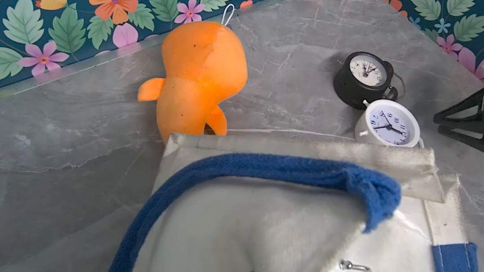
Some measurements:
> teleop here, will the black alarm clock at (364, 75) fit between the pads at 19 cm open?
yes
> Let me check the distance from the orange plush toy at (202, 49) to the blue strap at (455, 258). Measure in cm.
Just about 37.5 cm.
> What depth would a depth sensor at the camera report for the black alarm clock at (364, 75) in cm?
Depth: 49.1 cm.
